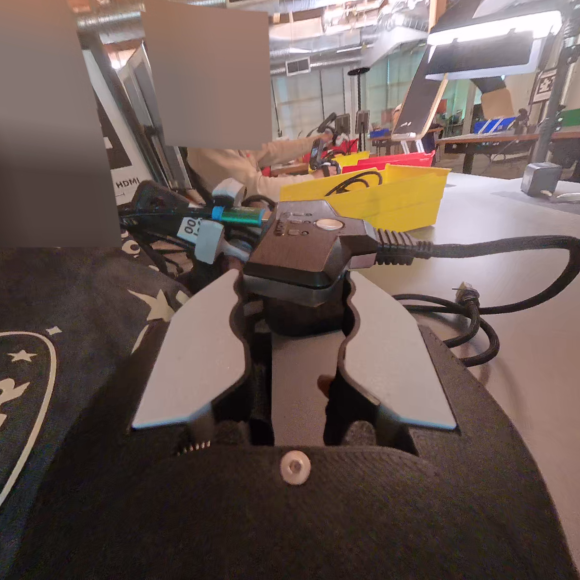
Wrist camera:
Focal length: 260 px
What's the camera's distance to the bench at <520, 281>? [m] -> 0.313m
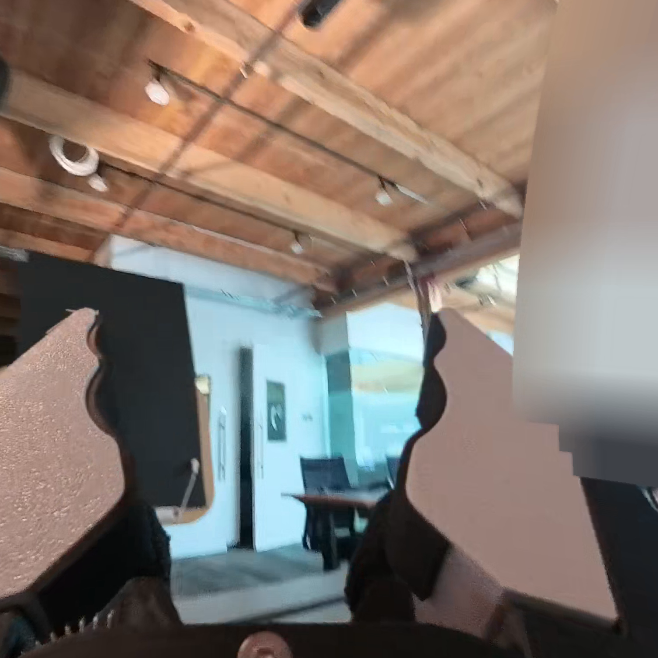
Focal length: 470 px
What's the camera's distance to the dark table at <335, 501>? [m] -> 2.666m
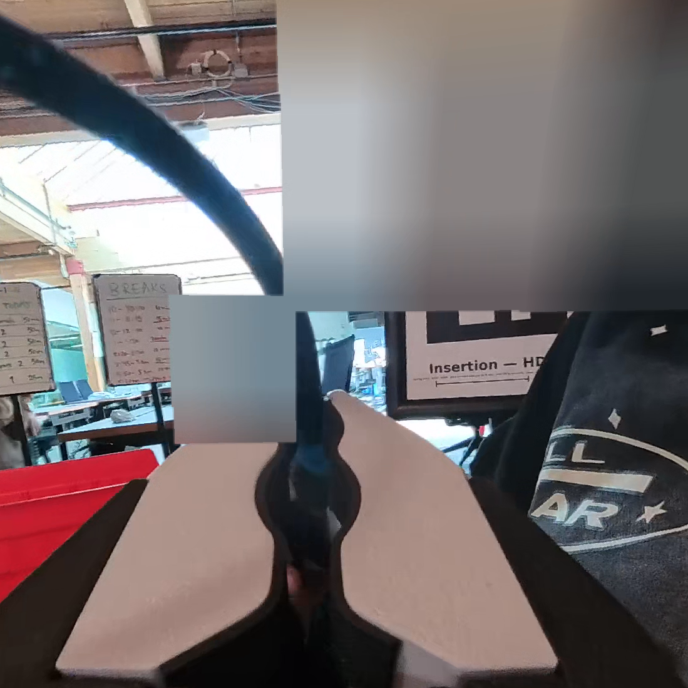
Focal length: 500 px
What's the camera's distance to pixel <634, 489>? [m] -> 0.190m
